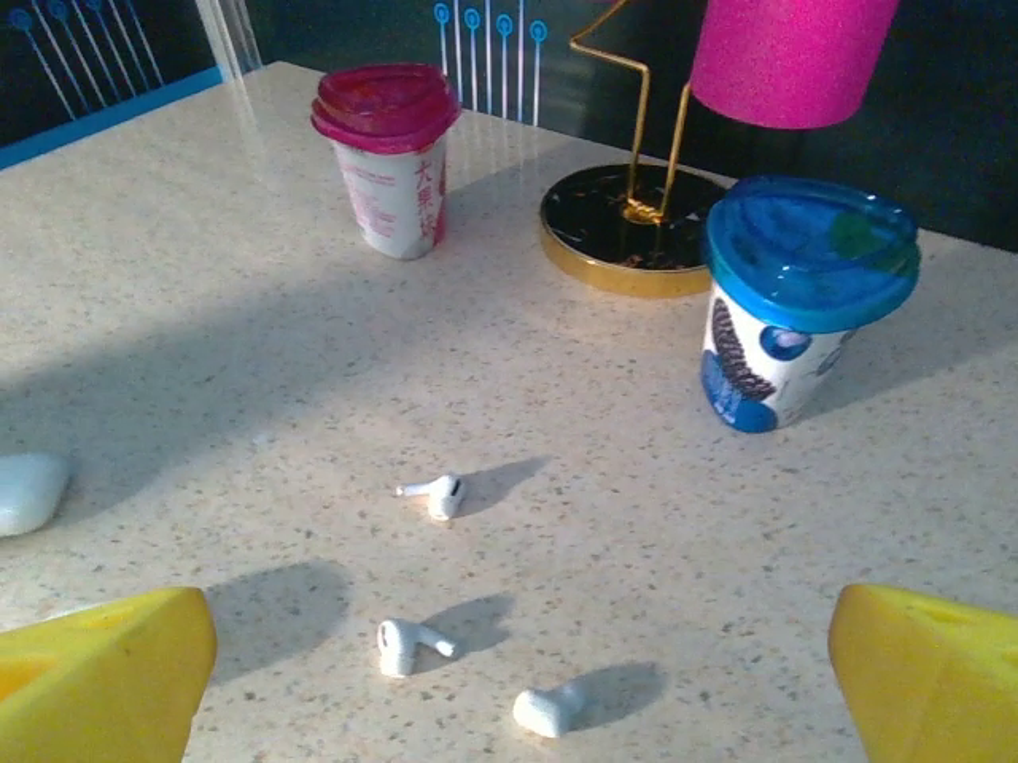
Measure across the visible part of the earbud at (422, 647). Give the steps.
Physical size ≈ 3.1 cm
Edges: (379, 647), (457, 647)
Size in the image = 457 - 379 = 78 px
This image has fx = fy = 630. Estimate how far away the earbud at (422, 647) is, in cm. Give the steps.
Depth = focal length * physical size / size in the image = 630 * 3.1 / 78 = 25.0 cm
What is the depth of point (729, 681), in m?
0.248
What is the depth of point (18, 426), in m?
0.350
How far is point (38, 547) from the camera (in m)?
0.296
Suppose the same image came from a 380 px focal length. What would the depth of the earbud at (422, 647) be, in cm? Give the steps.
Depth = focal length * physical size / size in the image = 380 * 3.1 / 78 = 15.1 cm
